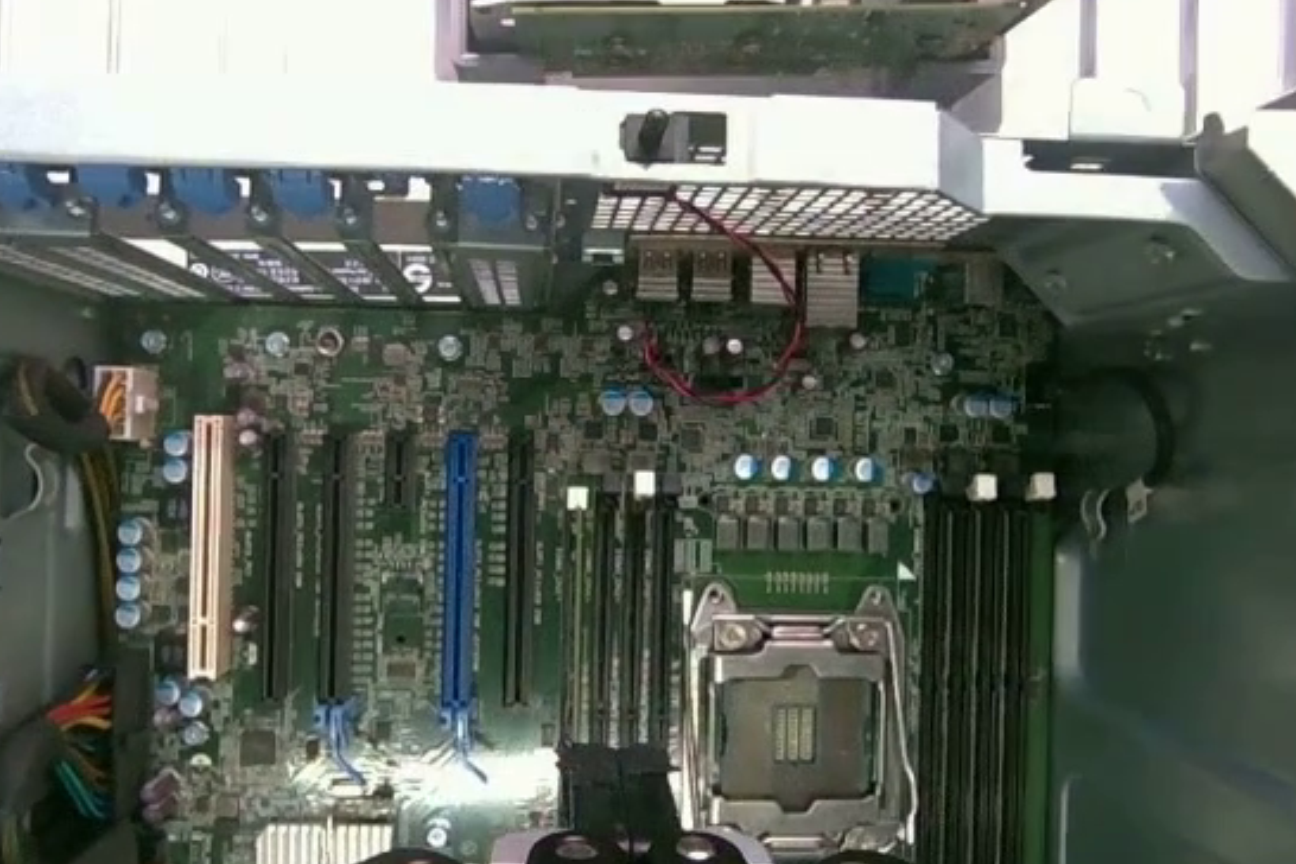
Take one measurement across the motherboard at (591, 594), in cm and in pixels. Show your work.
Real span ≈ 27.3 cm
Edge pixels: (120, 623), (925, 575)
Apparent span = √((925 − 120)² + (623 − 575)²) = 806 px
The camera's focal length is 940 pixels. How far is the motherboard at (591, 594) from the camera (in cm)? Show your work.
Distance from the camera = focal length × real span ÷ apparent span = 940 × 27.3 ÷ 806 = 31.8 cm
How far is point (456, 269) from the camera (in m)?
0.240
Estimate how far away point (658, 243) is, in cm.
29.5
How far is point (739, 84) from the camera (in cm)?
31.0
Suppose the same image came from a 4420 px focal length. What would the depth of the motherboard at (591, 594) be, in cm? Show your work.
Distance from the camera = focal length × real span ÷ apparent span = 4420 × 27.3 ÷ 806 = 149.7 cm
